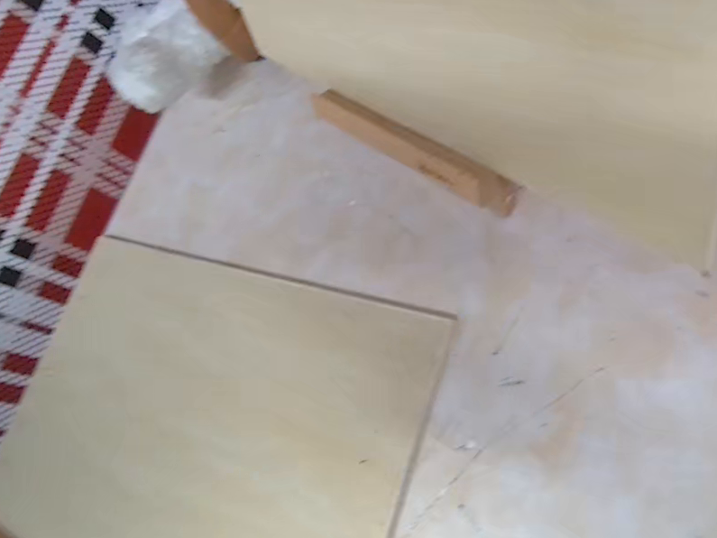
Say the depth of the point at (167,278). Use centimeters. 62.0cm
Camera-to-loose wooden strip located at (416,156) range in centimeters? 42.4cm
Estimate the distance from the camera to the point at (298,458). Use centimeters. 45.9cm
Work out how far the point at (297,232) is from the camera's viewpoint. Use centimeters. 54.9cm
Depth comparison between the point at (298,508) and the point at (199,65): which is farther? The point at (199,65)
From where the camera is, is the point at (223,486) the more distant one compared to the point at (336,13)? Yes
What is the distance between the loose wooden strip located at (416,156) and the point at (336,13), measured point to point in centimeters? 10.7cm
